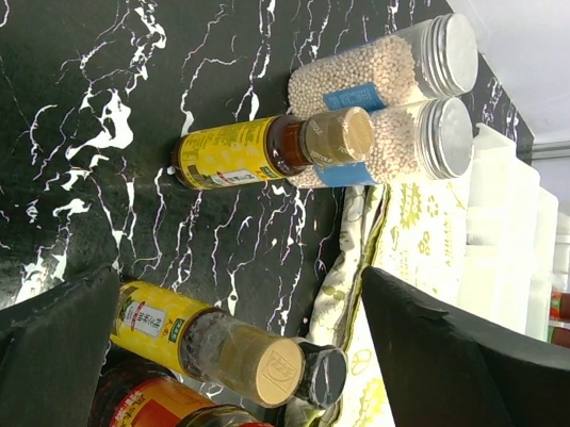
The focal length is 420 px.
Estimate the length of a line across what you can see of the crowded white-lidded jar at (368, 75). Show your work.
Real size ≈ 15.4 cm
Edges: (289, 95), (476, 48)
Size in pixels = √((476 − 289)² + (95 − 48)²) = 193 px
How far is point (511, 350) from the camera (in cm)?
7.4
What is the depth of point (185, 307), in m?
0.217
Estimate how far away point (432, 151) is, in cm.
27.9
